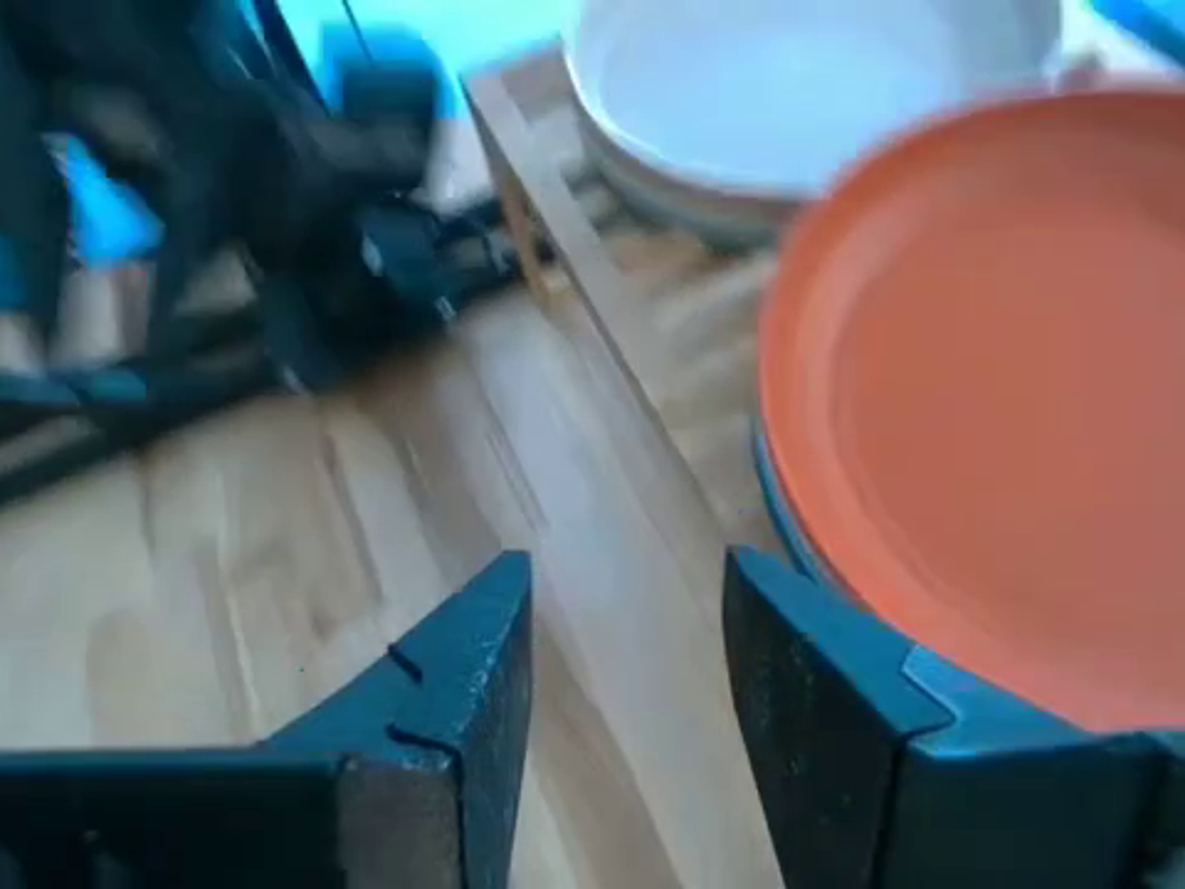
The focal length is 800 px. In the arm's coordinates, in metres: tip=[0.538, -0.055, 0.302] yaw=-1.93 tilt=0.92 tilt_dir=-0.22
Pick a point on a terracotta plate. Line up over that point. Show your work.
Terracotta plate: pixel (1057, 393)
Going straight down, the gripper lands at: (701, 829)
Offset right in the picture ≈ 0.113 m
Offset up in the picture ≈ 0.087 m
Picture right, in the arm's axes = (cos(yaw), sin(yaw)) = (cos(-1.93), sin(-1.93)) = (-0.352, -0.936)
Picture up, in the arm's axes = (-sin(yaw), cos(yaw)) = (0.936, -0.352)
Move = offset right × picture right + offset up × picture up = 0.113 × (-0.352, -0.936) + 0.087 × (0.936, -0.352) = (0.042, -0.136) m
Goal = tip + move = (0.538, -0.055) + (0.042, -0.136) = (0.580, -0.191) m
Length of the move = √(0.042² + (-0.136)²) = 0.142 m
Lined up to begin with (within 0.02 m)? 0.142 ≥ 0.02, so no
